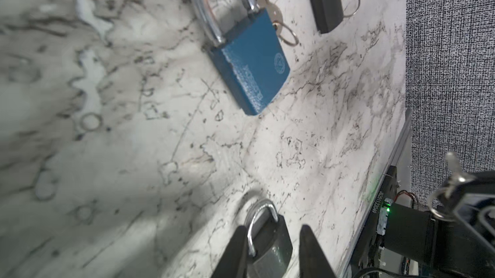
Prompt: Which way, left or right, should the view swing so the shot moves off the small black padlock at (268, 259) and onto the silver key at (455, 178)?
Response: right

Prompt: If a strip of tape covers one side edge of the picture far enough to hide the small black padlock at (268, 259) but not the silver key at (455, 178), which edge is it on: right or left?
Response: left

